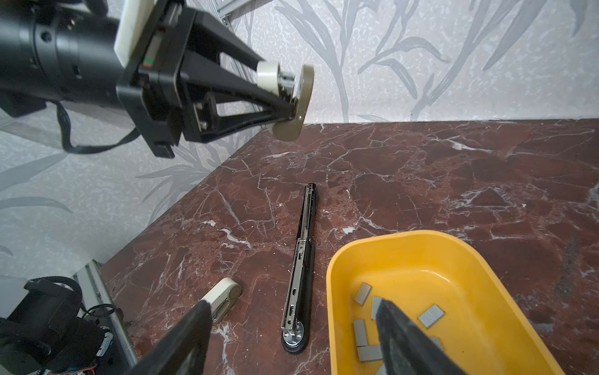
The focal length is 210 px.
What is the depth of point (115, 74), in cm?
13.5
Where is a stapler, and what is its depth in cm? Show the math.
Location: (301, 259)
Edges: (293, 354), (306, 184)
Size in pixels = sqrt((306 - 293)^2 + (354 - 184)^2) = 170 px
Real size: about 27.9 cm
Depth = focal length * real size / size in pixels = 210 * 27.9 / 170 = 34.5 cm
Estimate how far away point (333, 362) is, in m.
0.20
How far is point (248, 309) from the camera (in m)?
0.33
